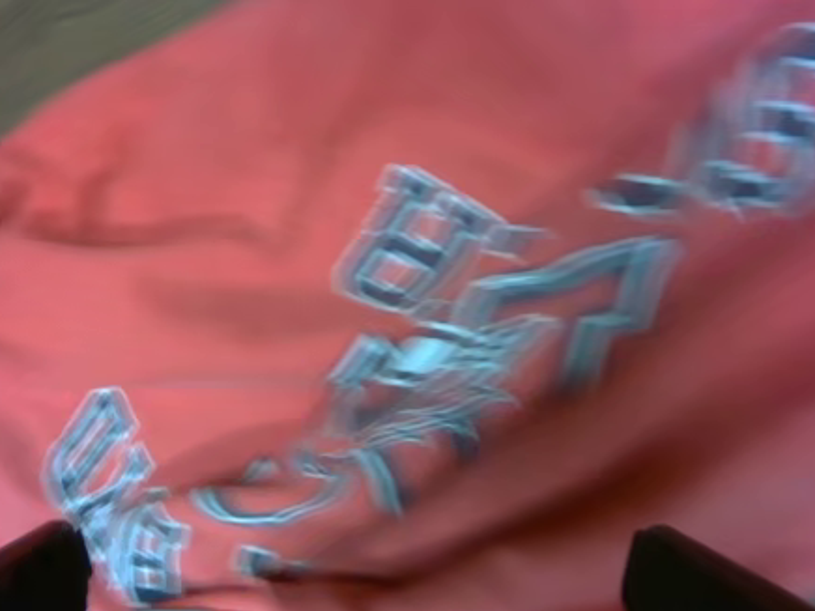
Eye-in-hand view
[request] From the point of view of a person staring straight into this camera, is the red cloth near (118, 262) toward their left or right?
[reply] right
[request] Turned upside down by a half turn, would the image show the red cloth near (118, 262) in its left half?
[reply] no
